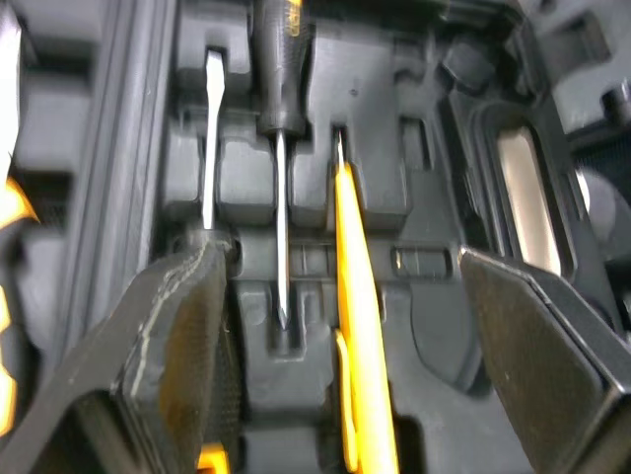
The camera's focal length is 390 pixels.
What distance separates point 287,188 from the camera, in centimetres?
About 14.6 cm.

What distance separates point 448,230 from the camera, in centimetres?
About 16.4 cm.

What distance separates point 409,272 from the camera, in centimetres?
About 15.7 cm.

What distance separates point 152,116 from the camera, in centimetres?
About 13.3 cm.

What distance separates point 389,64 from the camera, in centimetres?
About 17.5 cm.

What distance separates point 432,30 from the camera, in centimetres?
About 19.7 cm.

